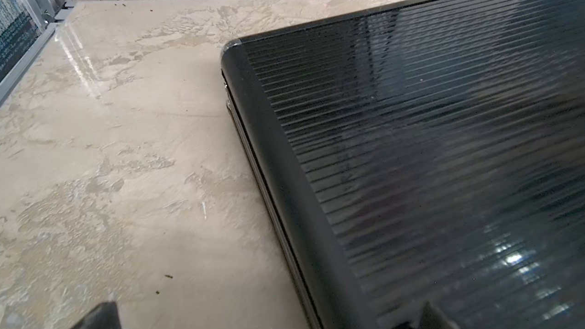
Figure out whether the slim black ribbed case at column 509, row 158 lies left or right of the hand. Right.
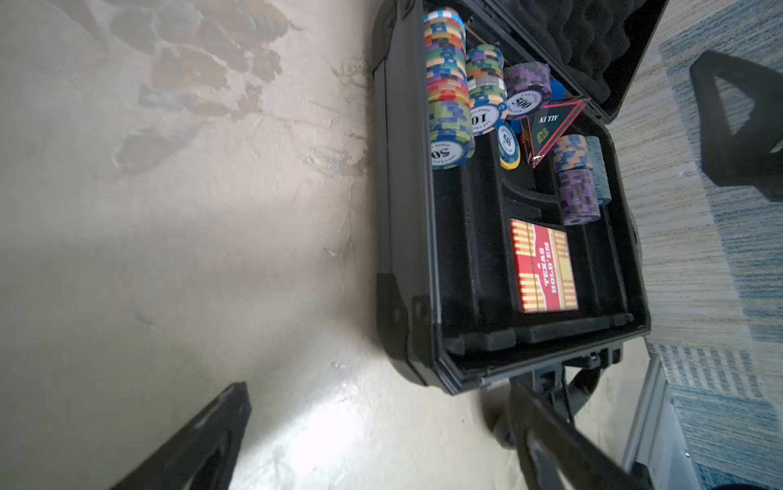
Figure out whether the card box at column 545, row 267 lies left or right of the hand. Right.
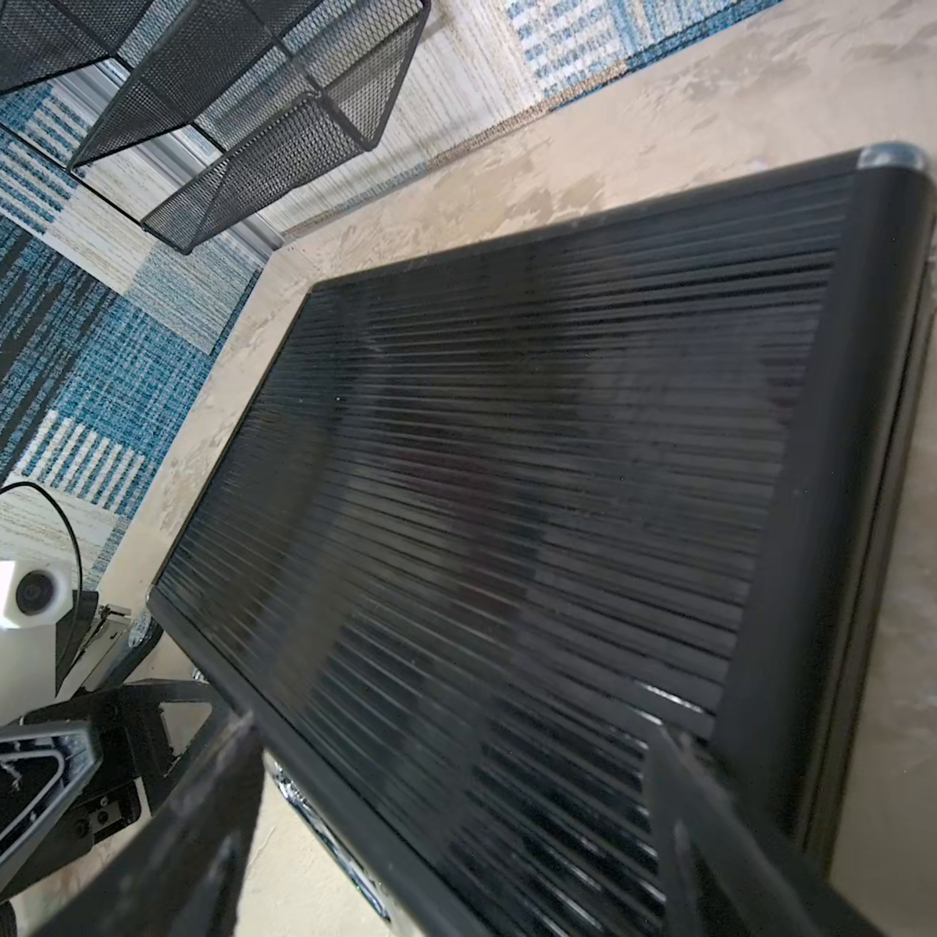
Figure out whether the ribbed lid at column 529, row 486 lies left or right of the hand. Right.
